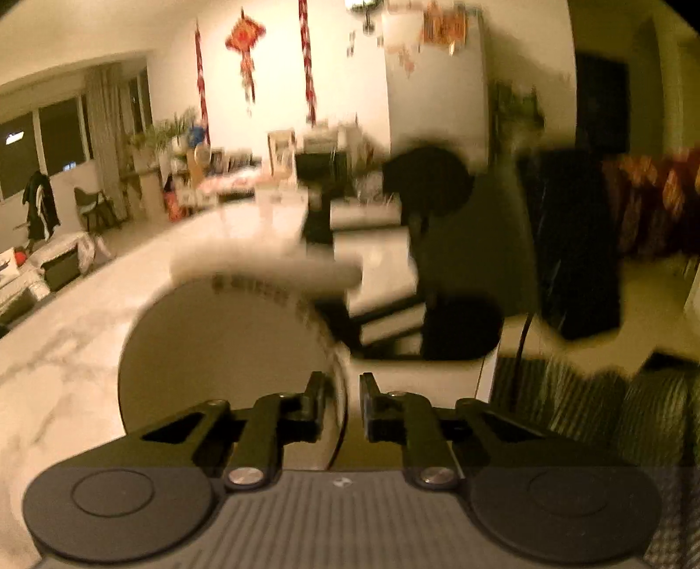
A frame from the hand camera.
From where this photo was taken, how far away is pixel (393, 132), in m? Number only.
2.51
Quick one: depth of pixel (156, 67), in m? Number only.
2.98
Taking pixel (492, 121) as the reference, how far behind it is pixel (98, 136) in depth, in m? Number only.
0.96
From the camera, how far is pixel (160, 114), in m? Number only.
3.29
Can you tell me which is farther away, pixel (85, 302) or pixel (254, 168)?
pixel (254, 168)
